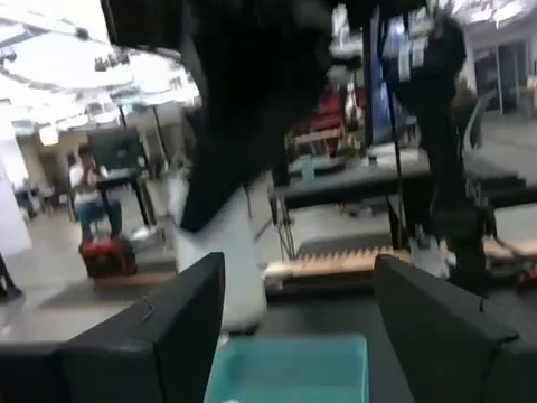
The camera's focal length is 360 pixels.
(1) Along the gripper's axis, how far is the teal bin at (288, 369) ahead of the jaws? Use cm.
Solution: About 25.6 cm, forward only.
